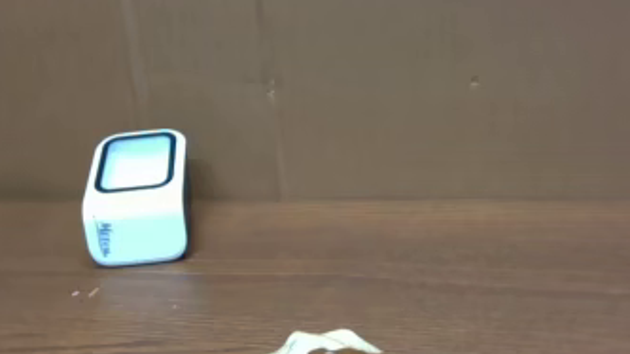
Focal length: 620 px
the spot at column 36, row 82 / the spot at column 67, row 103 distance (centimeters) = 4.0
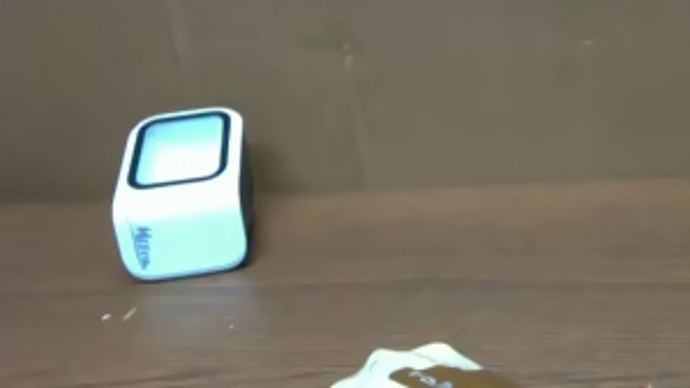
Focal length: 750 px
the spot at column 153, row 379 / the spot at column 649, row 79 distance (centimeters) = 41.2
